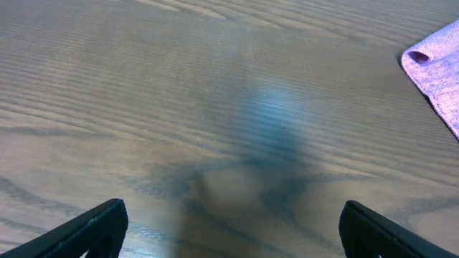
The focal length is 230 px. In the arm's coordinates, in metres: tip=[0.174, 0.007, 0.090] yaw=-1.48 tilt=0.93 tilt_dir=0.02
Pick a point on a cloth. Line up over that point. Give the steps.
Cloth: pixel (437, 64)
Where the gripper would land: (217, 229)
Gap right in the picture ≈ 0.265 m
Gap up in the picture ≈ 0.190 m
Picture right, in the arm's axes = (cos(yaw), sin(yaw)) = (cos(-1.48), sin(-1.48)) = (0.091, -0.996)
Picture up, in the arm's axes = (-sin(yaw), cos(yaw)) = (0.996, 0.091)
Move = gap right · picture right + gap up · picture up = 0.265 · (0.091, -0.996) + 0.190 · (0.996, 0.091) = (0.213, -0.247) m
Goal = tip + move = (0.174, 0.007) + (0.213, -0.247) = (0.387, -0.240) m
Distance to move = √(0.213² + (-0.247)²) = 0.326 m
Already lined up (within 0.02 m)? 0.326 ≥ 0.02, so no
